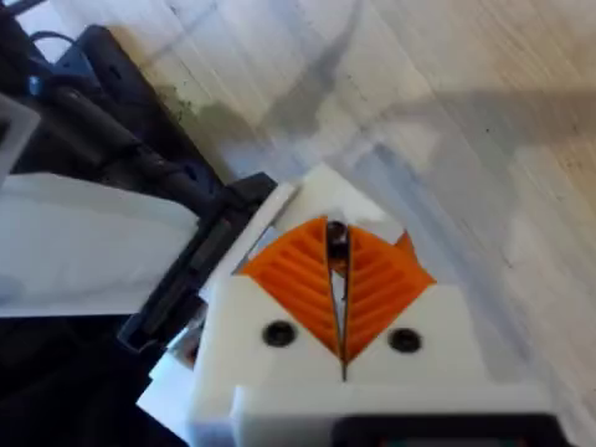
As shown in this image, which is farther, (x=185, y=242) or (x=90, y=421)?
(x=90, y=421)

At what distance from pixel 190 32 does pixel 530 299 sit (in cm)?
36.7

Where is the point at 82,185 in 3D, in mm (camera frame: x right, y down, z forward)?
(-79, -14, 173)

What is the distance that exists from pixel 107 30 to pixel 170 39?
61 mm

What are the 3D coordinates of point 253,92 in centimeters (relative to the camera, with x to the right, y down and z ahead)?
(-3.7, -11.3, 39.2)

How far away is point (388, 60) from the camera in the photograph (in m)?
0.35

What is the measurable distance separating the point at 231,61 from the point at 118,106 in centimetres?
10.7

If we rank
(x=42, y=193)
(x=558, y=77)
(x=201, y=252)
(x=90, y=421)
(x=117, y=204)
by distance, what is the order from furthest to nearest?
1. (x=90, y=421)
2. (x=558, y=77)
3. (x=201, y=252)
4. (x=117, y=204)
5. (x=42, y=193)

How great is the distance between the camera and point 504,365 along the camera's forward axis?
0.39m

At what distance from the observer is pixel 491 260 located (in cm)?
36.8

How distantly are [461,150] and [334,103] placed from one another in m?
0.11

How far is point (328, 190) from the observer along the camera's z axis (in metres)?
0.21

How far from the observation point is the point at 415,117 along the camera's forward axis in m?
0.36

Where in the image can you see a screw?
(337, 236)

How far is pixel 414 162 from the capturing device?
367 millimetres

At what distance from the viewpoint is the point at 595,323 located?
357 mm

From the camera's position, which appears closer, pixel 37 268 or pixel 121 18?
pixel 37 268

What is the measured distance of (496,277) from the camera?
14.59 inches
